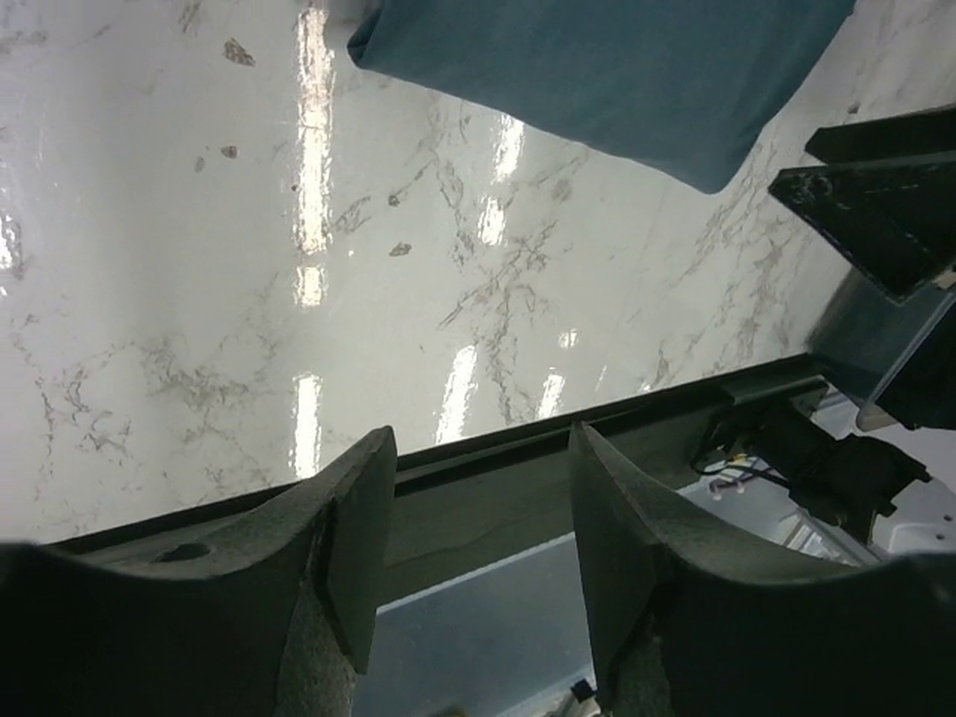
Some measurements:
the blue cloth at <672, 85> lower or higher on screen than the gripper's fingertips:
Higher.
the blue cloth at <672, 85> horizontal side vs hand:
Right.
